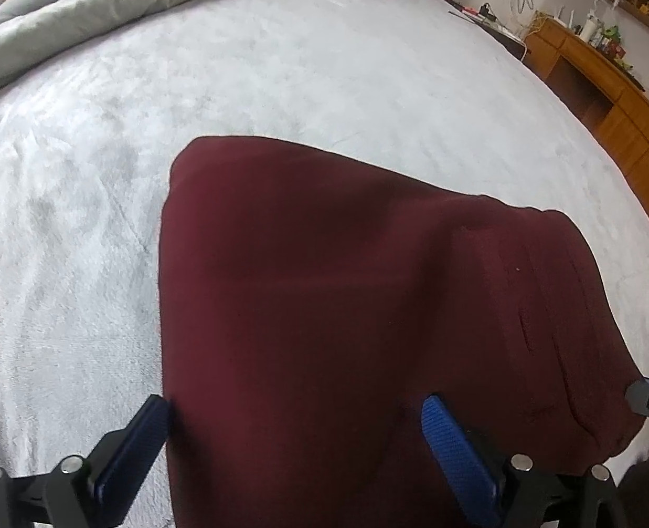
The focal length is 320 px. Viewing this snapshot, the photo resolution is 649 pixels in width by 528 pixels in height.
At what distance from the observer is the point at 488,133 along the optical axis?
35.8cm

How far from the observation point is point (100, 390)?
131 millimetres

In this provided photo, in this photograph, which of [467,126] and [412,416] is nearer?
[412,416]

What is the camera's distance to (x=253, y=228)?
0.459 ft

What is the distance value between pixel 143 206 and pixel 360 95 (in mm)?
279

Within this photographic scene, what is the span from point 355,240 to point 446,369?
0.238 feet

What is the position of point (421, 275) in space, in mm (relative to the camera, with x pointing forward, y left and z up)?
(153, -47, -5)

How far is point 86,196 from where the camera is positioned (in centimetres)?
19.6

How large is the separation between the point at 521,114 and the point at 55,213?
63.2cm

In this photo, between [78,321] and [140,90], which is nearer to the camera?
[78,321]

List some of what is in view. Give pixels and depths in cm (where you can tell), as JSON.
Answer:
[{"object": "maroon pants", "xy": [348, 341]}, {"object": "white bed cover", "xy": [33, 261], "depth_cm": 15.4}, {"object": "grey duvet", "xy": [85, 15]}, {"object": "wooden desk", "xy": [611, 83]}]

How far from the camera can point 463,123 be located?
35.8 cm

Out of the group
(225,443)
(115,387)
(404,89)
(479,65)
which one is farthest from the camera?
(479,65)

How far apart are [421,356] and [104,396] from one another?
159 mm

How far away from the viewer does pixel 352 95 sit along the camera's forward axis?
351mm

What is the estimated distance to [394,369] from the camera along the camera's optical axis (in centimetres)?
12.5

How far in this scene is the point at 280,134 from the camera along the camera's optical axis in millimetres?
280

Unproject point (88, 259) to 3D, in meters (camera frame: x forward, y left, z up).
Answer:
(0.168, 0.149, 0.008)
